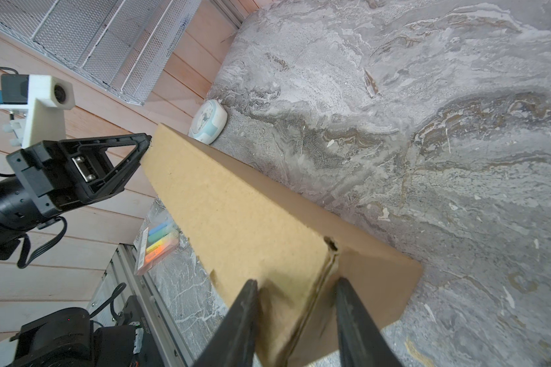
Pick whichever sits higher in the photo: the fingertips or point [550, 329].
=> The fingertips
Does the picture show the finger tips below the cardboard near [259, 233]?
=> Yes
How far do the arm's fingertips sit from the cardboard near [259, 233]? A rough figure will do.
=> Approximately 1 inch
